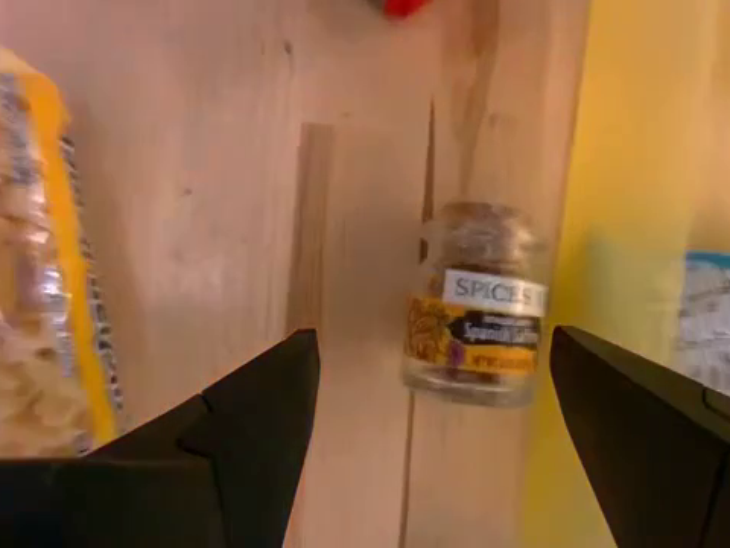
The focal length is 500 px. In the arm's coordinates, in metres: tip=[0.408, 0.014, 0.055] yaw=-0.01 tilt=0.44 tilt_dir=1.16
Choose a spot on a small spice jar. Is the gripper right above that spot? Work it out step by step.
Small spice jar: at (479, 296)
Spot straight below the gripper: (413, 339)
Gap right in the image ≈ 0.016 m
Gap up in the image ≈ 0.013 m
Image right, in the arm's axes = (cos(yaw), sin(yaw)) = (cos(-0.01), sin(-0.01)) = (1.000, -0.010)
Image up, in the arm's axes = (-sin(yaw), cos(yaw)) = (0.010, 1.000)
Move = gap right × image right + gap up × image up = 0.016 × (1.000, -0.010) + 0.013 × (0.010, 1.000) = (0.016, 0.013) m
New position = tip + move = (0.408, 0.014) + (0.016, 0.013) = (0.424, 0.027) m
Length of the move = √(0.016² + 0.013²) = 0.021 m
Lined up (within 0.02 m)? 0.021 ≥ 0.02, so no
